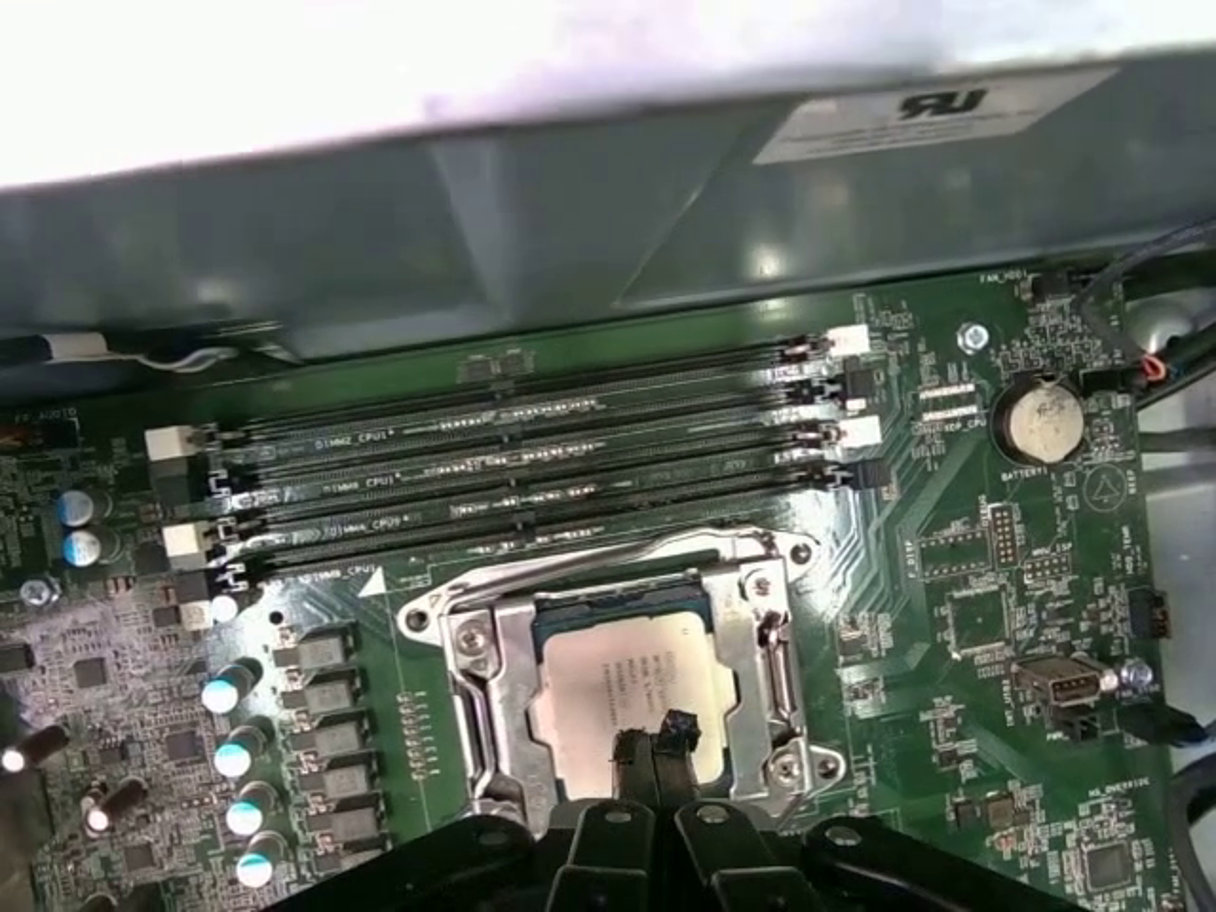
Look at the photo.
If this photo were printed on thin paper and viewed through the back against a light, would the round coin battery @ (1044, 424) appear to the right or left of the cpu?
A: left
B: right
A
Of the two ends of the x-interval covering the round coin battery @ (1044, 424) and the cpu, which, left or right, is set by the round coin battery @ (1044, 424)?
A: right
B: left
A
